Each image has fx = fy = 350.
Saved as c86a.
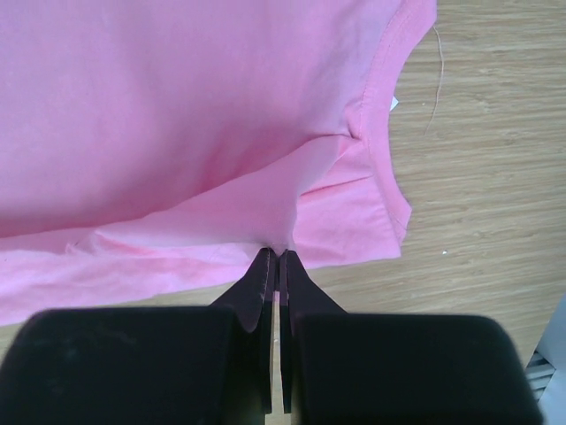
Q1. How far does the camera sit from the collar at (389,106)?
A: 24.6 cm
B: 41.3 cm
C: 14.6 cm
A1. A: 24.6 cm

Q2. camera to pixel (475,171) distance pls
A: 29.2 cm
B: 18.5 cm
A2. A: 29.2 cm

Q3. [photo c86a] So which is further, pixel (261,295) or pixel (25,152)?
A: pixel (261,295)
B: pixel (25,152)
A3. B: pixel (25,152)

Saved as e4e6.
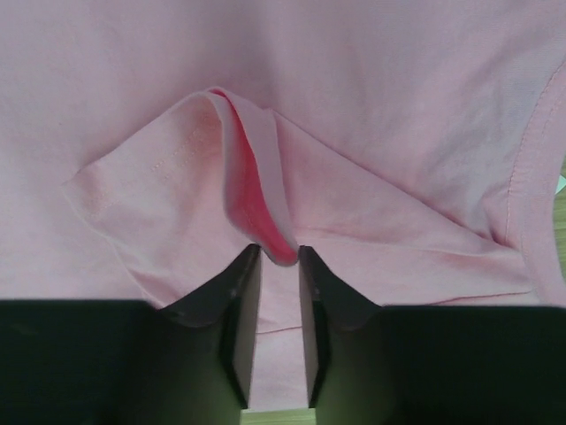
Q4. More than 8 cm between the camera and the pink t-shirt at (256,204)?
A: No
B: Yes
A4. B: Yes

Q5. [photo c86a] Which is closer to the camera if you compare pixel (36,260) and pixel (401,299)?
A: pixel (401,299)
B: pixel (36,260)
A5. B: pixel (36,260)

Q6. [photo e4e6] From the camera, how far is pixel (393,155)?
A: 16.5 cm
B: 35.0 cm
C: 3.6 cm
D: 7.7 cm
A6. A: 16.5 cm

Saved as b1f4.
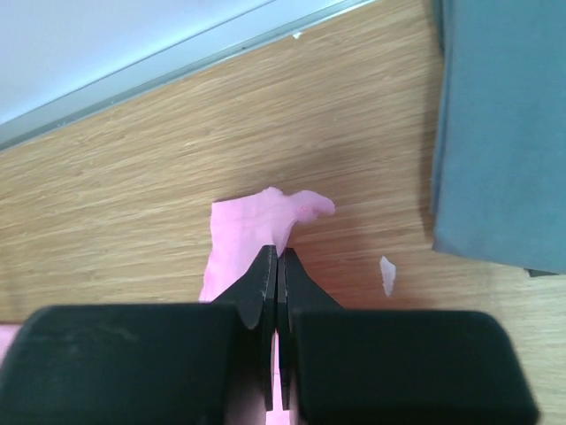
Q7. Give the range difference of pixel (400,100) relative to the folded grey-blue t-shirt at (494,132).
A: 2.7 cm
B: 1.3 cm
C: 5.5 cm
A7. C: 5.5 cm

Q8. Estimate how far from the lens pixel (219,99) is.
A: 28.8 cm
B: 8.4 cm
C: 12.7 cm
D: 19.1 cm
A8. A: 28.8 cm

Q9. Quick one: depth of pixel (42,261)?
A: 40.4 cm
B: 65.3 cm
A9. A: 40.4 cm

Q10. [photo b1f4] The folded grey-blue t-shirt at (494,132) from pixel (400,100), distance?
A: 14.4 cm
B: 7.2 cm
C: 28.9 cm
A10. B: 7.2 cm

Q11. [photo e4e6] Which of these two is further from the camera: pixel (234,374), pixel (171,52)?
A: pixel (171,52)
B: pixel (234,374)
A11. A: pixel (171,52)

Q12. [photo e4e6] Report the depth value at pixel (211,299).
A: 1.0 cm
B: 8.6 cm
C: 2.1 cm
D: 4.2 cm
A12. B: 8.6 cm

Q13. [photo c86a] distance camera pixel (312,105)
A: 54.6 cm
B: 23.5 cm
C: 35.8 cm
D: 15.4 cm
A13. B: 23.5 cm

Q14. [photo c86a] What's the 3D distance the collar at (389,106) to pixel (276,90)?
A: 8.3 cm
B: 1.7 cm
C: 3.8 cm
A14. A: 8.3 cm

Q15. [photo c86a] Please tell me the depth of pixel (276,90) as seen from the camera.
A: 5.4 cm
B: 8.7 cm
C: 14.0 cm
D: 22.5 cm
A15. D: 22.5 cm

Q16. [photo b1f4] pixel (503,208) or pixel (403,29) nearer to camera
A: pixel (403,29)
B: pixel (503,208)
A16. B: pixel (503,208)

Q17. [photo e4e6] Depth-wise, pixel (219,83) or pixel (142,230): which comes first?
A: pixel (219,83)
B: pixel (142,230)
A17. A: pixel (219,83)

